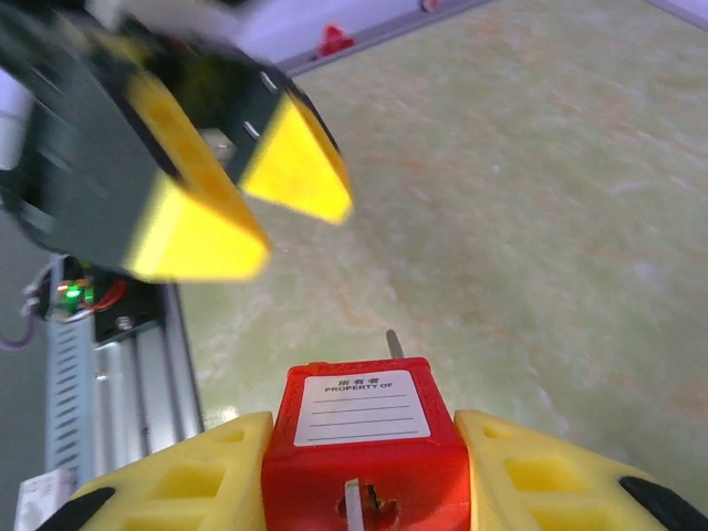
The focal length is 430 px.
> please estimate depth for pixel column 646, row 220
15.7 inches.
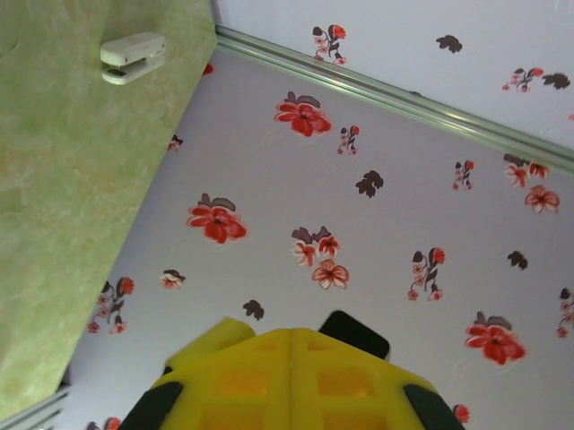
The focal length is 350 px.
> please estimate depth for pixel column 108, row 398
24.7 inches.
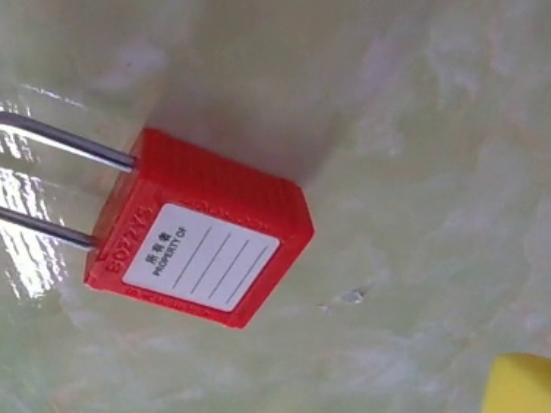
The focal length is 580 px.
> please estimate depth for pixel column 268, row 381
8.1 inches.
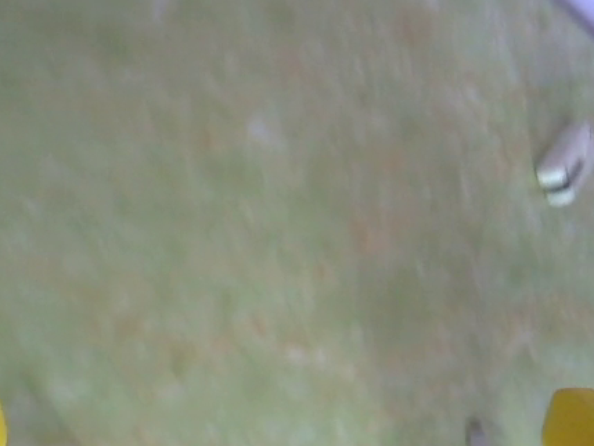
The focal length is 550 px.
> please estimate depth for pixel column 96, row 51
11.5 inches.
